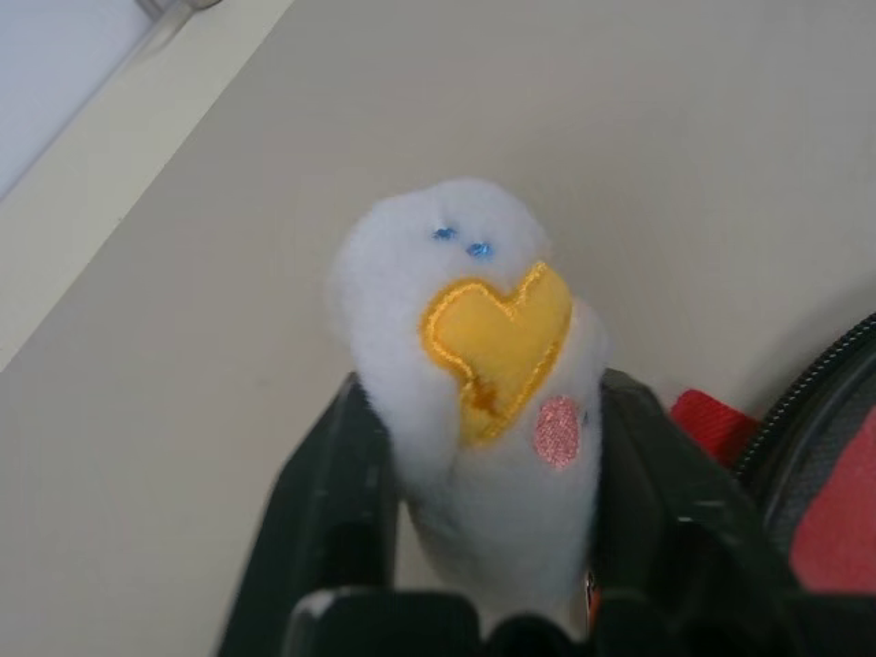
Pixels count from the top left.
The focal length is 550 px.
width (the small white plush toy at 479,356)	35 millimeters.
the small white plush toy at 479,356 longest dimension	68 millimeters.
